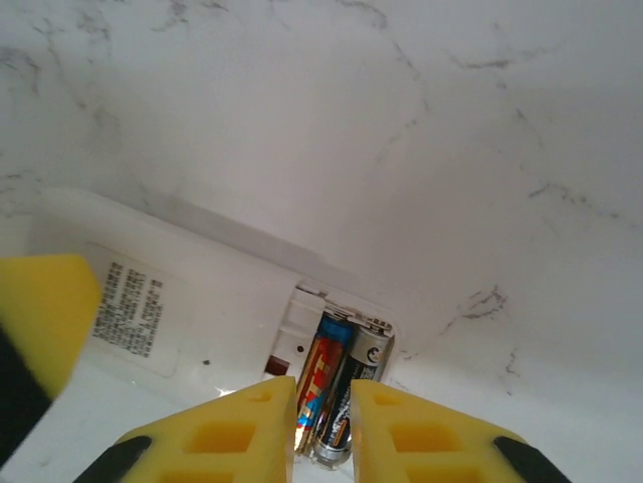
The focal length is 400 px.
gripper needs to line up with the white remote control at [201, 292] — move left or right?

left

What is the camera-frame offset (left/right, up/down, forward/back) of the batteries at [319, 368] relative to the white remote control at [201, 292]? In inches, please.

right: 1.4, then down: 0.9, then back: 0.1

